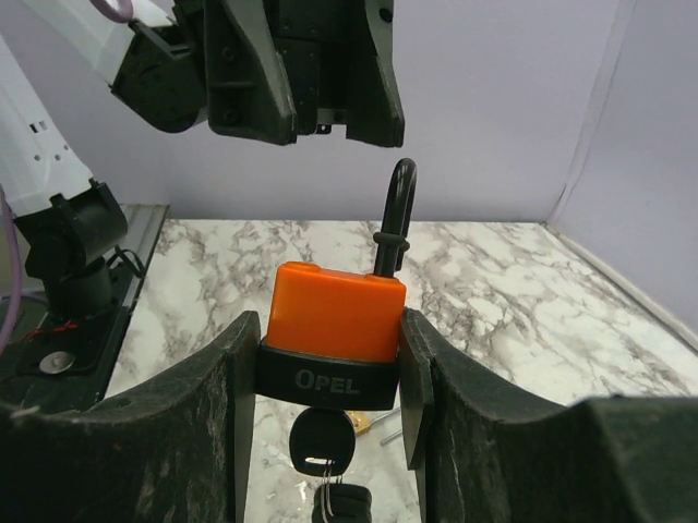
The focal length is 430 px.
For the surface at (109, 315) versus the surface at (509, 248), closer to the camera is the surface at (109, 315).
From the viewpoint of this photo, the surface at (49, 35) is fifty-eight centimetres away.
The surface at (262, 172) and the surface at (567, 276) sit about fifty-four centimetres from each other.
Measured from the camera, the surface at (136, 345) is forty-six centimetres away.
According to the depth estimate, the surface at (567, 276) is sixty-nine centimetres from the camera.
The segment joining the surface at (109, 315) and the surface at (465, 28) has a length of sixty-five centimetres.
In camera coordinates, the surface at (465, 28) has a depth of sixty-seven centimetres.
